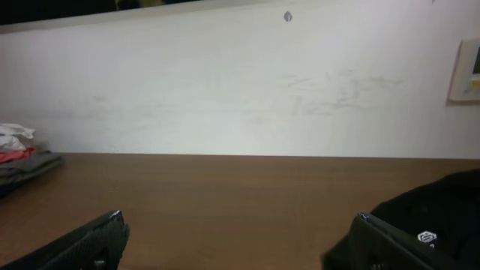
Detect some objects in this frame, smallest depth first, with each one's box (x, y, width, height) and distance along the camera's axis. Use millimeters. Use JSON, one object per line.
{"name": "white wall control panel", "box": [449, 39, 31, 62], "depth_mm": 502}
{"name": "dark gray folded cloth", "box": [0, 152, 63, 34], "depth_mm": 620}

